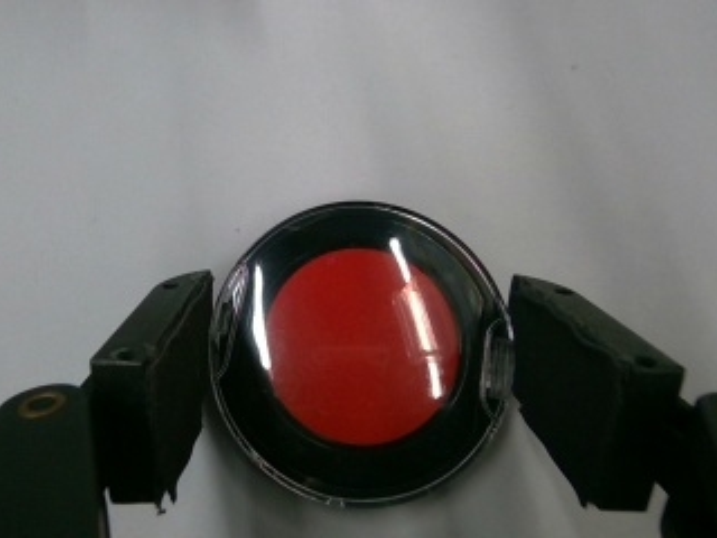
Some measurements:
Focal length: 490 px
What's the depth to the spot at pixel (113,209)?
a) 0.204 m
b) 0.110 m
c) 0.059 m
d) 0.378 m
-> b) 0.110 m
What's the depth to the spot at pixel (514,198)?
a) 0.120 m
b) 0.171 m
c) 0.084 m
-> a) 0.120 m
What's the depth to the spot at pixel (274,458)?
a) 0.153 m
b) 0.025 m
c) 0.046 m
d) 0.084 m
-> d) 0.084 m
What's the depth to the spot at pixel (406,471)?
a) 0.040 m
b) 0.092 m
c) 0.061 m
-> b) 0.092 m
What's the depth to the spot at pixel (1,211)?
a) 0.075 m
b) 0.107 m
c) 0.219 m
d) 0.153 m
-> b) 0.107 m
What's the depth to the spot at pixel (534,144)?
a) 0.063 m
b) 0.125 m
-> b) 0.125 m
